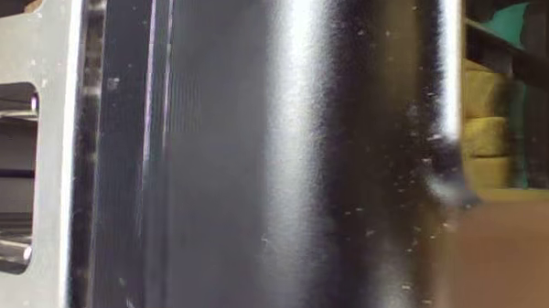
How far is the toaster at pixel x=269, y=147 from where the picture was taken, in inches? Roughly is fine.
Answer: 6
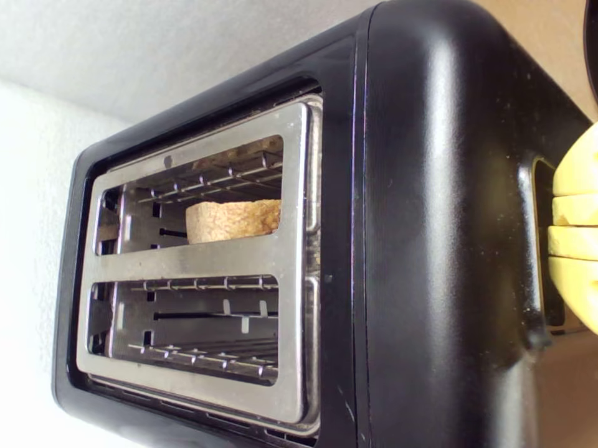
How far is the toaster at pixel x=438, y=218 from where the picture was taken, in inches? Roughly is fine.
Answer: 7
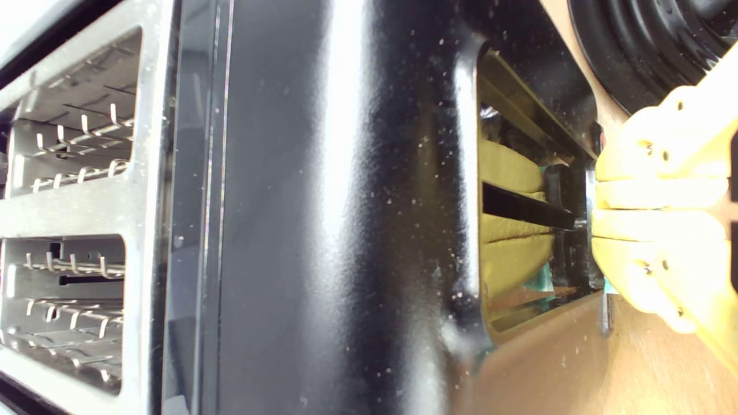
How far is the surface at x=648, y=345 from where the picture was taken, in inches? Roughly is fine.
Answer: 10
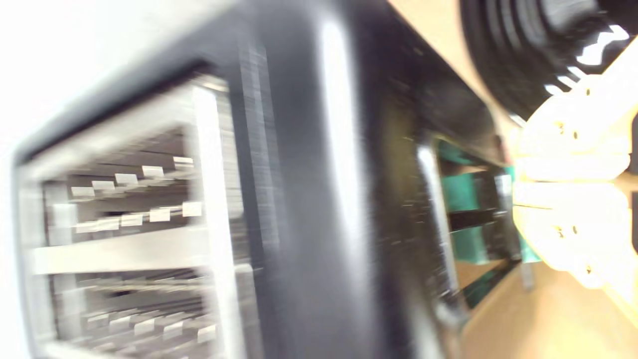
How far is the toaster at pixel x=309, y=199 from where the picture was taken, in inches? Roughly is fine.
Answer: 6
